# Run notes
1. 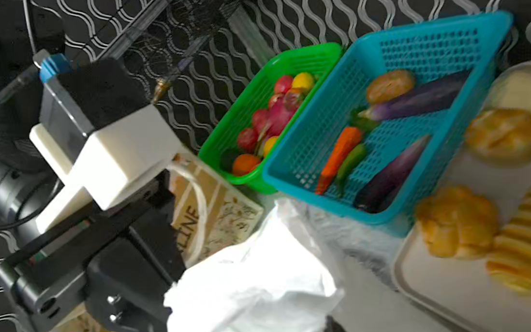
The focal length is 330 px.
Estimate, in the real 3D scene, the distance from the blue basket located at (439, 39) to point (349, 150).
roughly 22.0 centimetres

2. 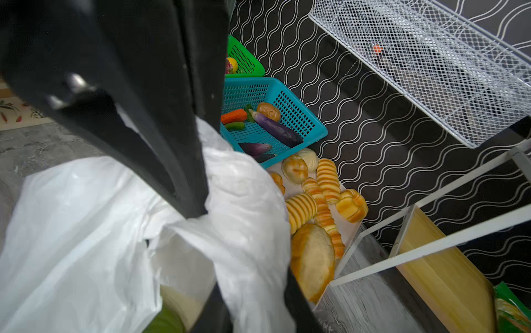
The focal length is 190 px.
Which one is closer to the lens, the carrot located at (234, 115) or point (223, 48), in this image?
point (223, 48)

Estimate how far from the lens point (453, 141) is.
roughly 41.1 centimetres

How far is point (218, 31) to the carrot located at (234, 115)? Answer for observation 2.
roughly 49.1 centimetres

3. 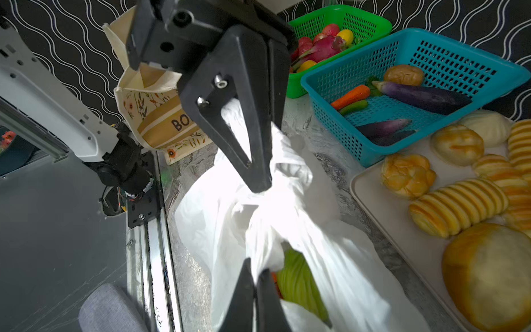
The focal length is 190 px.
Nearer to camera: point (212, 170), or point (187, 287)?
point (212, 170)

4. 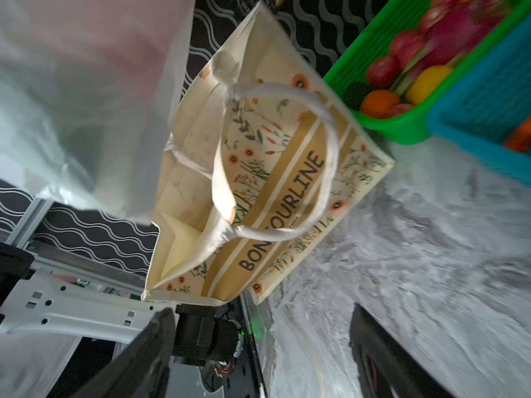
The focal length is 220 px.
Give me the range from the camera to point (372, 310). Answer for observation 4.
roughly 31.2 centimetres

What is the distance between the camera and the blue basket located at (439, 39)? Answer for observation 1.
roughly 55.3 centimetres

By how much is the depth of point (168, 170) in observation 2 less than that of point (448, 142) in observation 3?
32.6 centimetres

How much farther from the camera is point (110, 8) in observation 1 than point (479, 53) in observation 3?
24.1 centimetres

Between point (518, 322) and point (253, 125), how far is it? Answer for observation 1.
roughly 61.2 centimetres

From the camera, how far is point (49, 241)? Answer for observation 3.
roughly 42.0 centimetres

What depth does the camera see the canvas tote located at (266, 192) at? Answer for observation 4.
roughly 33.3 centimetres

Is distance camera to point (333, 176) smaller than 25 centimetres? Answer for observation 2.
nope

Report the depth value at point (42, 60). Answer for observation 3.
roughly 43.5 centimetres

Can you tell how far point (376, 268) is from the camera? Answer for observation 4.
roughly 33.3 centimetres

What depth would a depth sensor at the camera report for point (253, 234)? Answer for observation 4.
roughly 27.1 centimetres

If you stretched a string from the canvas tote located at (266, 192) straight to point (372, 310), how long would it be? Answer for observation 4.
roughly 21.3 centimetres

